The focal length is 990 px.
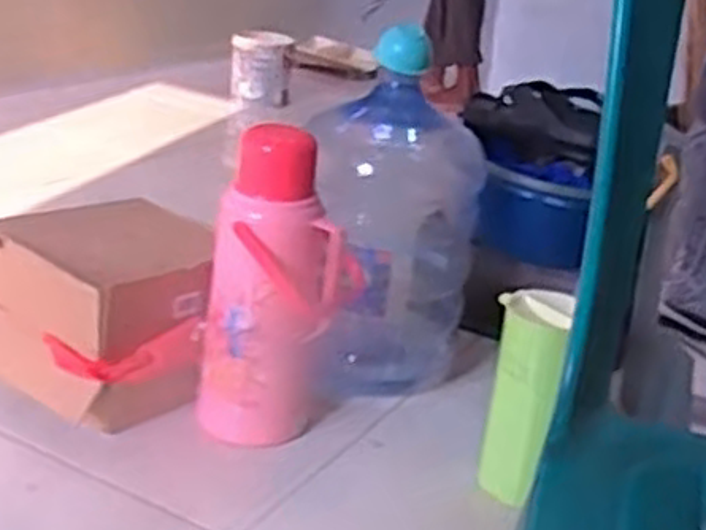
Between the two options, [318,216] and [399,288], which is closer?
[318,216]

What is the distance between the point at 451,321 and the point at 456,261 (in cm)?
11.0

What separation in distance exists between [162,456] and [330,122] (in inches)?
18.21

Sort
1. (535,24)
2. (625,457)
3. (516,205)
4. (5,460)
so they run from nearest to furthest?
(625,457), (5,460), (516,205), (535,24)

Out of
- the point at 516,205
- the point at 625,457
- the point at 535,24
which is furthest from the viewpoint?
the point at 535,24

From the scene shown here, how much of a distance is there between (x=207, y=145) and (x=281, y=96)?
1.584ft

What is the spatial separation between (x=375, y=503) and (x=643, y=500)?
2.227 ft

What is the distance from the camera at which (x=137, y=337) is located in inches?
45.02

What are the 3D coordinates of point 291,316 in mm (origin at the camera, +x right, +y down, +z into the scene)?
(-71, 60, 1152)

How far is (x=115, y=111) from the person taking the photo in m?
2.34

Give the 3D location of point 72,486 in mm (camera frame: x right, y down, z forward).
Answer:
(-299, 236, 1073)

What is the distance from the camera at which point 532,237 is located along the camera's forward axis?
4.467ft

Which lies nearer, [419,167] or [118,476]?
[118,476]

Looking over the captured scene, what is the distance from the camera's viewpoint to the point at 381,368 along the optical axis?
1308mm

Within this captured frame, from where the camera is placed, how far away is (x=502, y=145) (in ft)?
4.79

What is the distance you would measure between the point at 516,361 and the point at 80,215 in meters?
0.59

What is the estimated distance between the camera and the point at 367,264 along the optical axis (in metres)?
1.22

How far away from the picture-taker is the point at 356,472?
1.17 metres

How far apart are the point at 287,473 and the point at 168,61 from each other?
1.87m

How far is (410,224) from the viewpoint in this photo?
1.36 metres

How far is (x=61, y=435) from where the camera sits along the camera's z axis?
1138mm

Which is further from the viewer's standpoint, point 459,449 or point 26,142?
point 26,142

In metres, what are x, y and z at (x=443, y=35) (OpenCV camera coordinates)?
(0.263, -0.665, 2.876)
